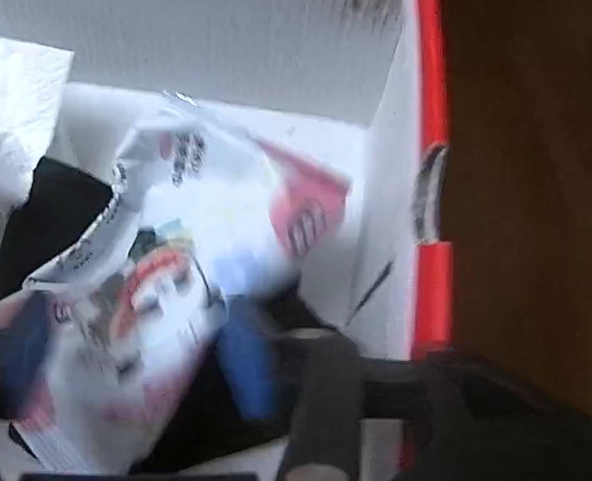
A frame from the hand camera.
[INFO] pixel (452, 210) z-depth (m): 1.107
[INFO] pixel (325, 37) z-depth (m): 0.231
[INFO] pixel (377, 179) z-depth (m): 0.226
[INFO] pixel (146, 69) z-depth (m): 0.257
